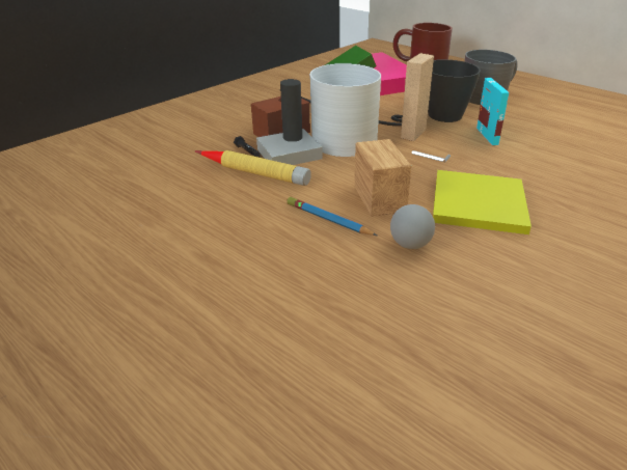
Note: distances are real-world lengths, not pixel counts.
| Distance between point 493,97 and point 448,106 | 7.1 centimeters |
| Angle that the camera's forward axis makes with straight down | 54° |
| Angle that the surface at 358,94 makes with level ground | 90° |
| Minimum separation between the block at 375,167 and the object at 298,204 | 2.4 centimeters |
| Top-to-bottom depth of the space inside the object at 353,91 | 8.5 centimeters |
